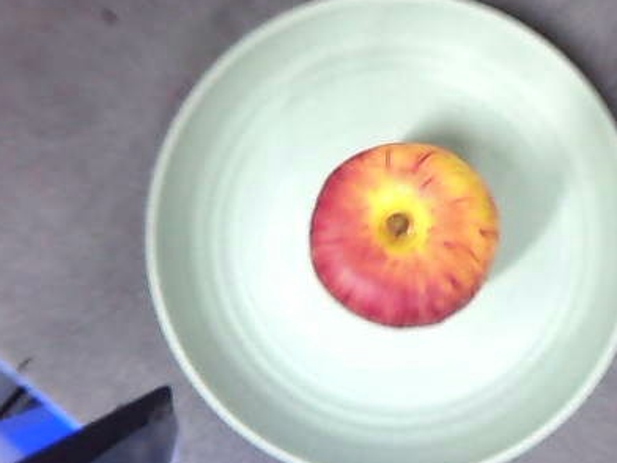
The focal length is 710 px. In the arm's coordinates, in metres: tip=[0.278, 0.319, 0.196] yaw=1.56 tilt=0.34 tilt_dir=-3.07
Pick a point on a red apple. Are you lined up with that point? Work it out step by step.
Red apple: pixel (405, 233)
Spot straight below the gripper: (412, 332)
Offset right in the picture ≈ -0.003 m
Offset up in the picture ≈ 0.035 m
Picture right, in the arm's axes = (cos(yaw), sin(yaw)) = (cos(1.56), sin(1.56)) = (0.011, 1.000)
Picture up, in the arm's axes = (-sin(yaw), cos(yaw)) = (-1.000, 0.011)
Move = offset right · picture right + offset up · picture up = -0.003 · (0.011, 1.000) + 0.035 · (-1.000, 0.011) = (-0.035, -0.003) m
Target = tip + move = (0.278, 0.319) + (-0.035, -0.003) = (0.243, 0.316) m
Distance to move = √((-0.035)² + (-0.003)²) = 0.035 m
Lined up (within 0.02 m)? 0.035 ≥ 0.02, so no
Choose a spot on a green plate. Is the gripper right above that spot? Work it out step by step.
Green plate: pixel (551, 322)
Spot straight below the gripper: (412, 332)
Offset right in the picture ≈ 0.059 m
Offset up in the picture ≈ -0.001 m
Picture right, in the arm's axes = (cos(yaw), sin(yaw)) = (cos(1.56), sin(1.56)) = (0.011, 1.000)
Picture up, in the arm's axes = (-sin(yaw), cos(yaw)) = (-1.000, 0.011)
Move = offset right · picture right + offset up · picture up = 0.059 · (0.011, 1.000) + (-0.001) · (-1.000, 0.011) = (0.002, 0.059) m
Target = tip + move = (0.278, 0.319) + (0.002, 0.059) = (0.280, 0.378) m
Distance to move = √(0.002² + 0.059²) = 0.059 m
Lined up (within 0.02 m)? 0.059 ≥ 0.02, so no
